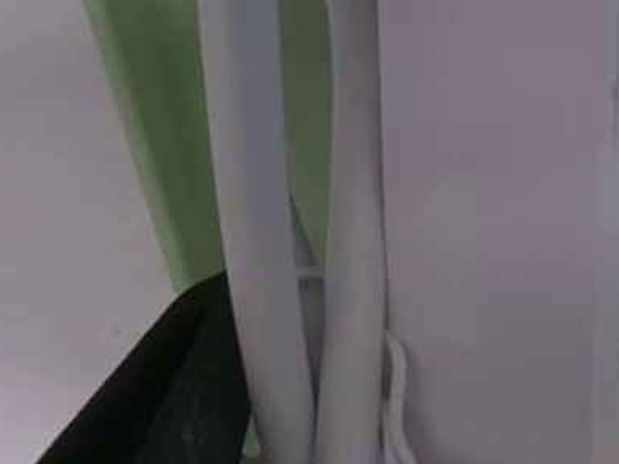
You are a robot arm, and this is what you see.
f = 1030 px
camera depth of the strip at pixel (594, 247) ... 3 in
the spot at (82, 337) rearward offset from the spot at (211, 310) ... 3 in
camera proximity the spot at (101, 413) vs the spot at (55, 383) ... the spot at (101, 413)
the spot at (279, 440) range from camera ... 4 in
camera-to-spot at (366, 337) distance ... 4 in
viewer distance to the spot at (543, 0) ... 3 in
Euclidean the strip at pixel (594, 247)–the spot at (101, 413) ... 2 in
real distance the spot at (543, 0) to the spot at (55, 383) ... 5 in
